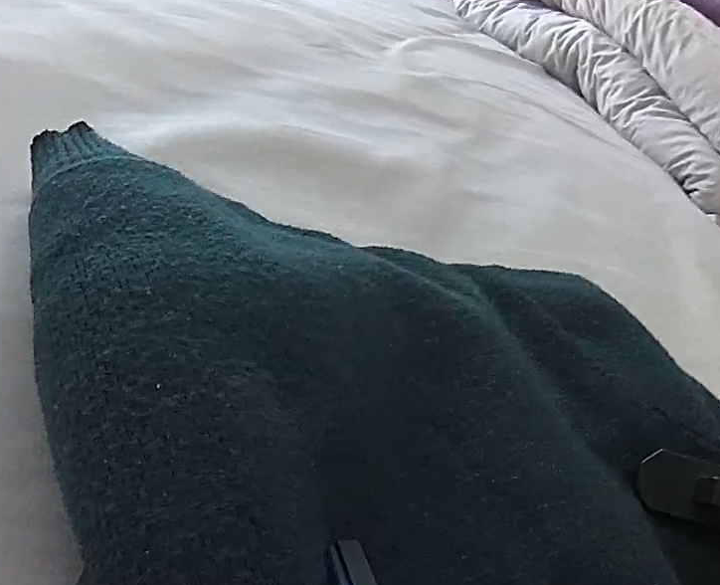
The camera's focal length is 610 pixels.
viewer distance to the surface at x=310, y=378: 13.8 cm.
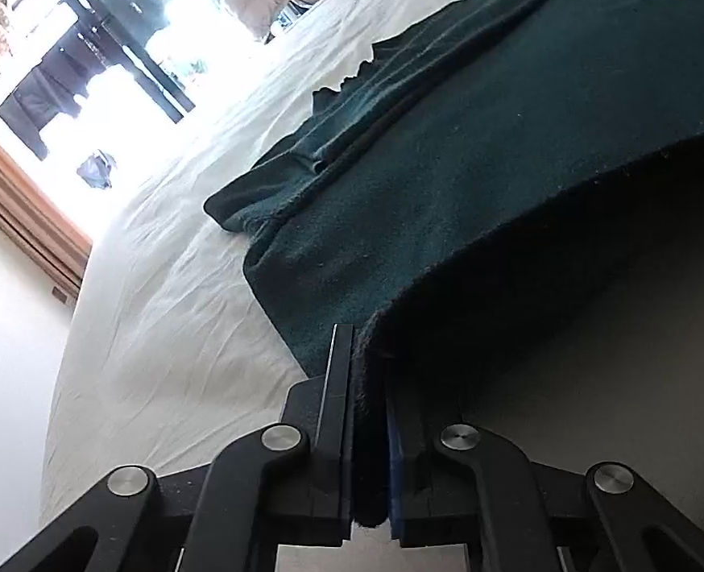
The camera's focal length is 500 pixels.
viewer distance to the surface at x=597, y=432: 16.1 cm.
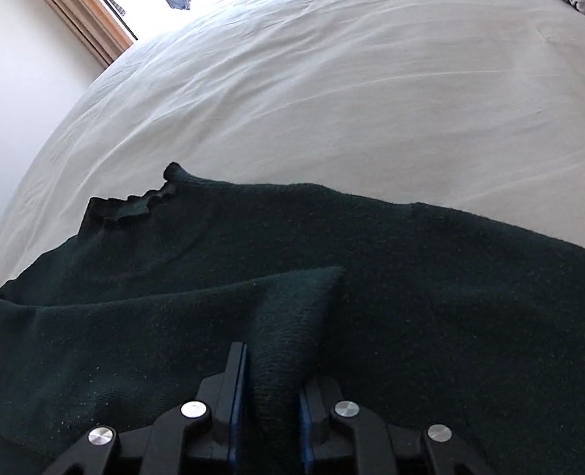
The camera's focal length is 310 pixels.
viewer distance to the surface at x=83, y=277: 19.9 cm.
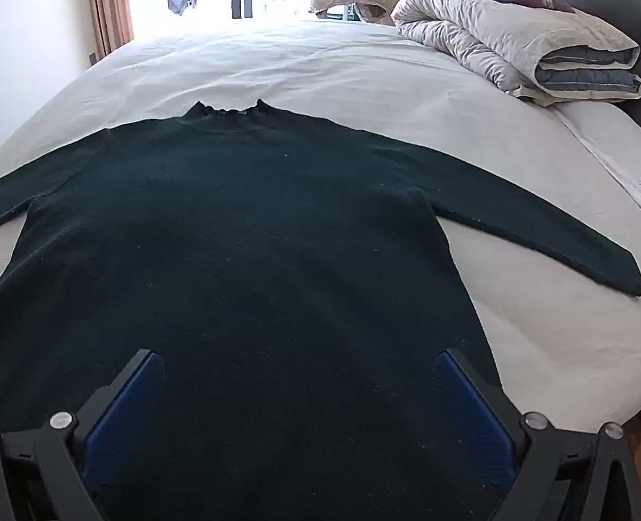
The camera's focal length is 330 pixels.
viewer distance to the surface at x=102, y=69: 65.9 cm.
